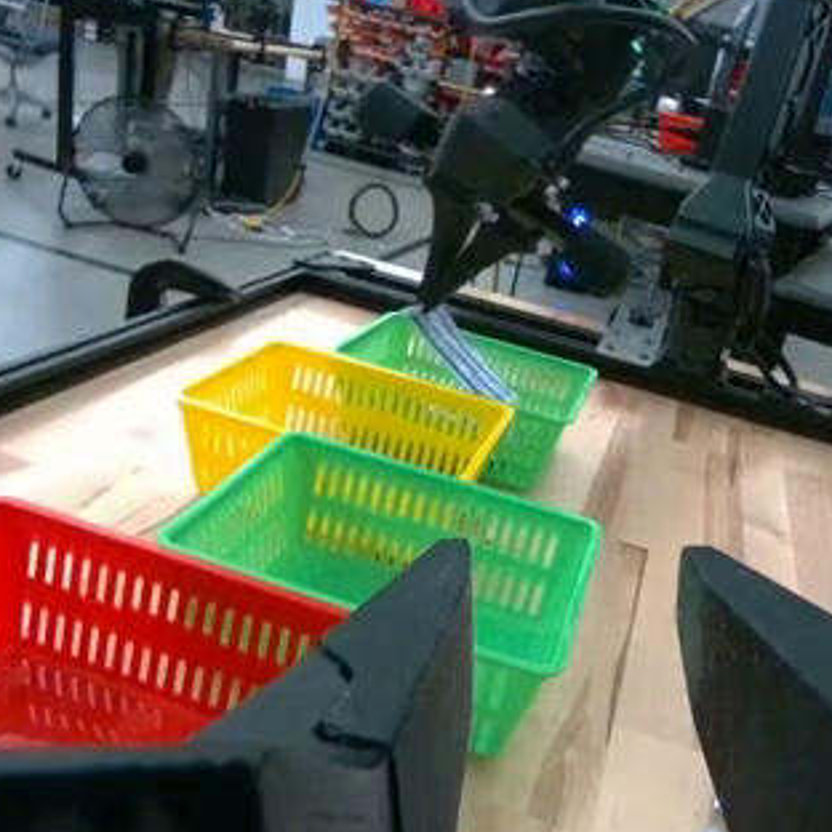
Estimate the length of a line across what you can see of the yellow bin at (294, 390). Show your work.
True span ~ 19.0 cm
Opposite edges: (186, 421), (505, 405)
Span in the image = sqrt((505 - 186)**2 + (421 - 405)**2) = 319 px
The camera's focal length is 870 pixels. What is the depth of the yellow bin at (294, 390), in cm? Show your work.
Distance = focal length * true span / span in the image = 870 * 19.0 / 319 = 51.8 cm
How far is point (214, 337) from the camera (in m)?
0.751
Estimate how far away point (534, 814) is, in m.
0.359
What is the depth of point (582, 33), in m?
0.451
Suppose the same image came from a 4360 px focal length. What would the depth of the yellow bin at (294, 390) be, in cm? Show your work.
Distance = focal length * true span / span in the image = 4360 * 19.0 / 319 = 259.7 cm
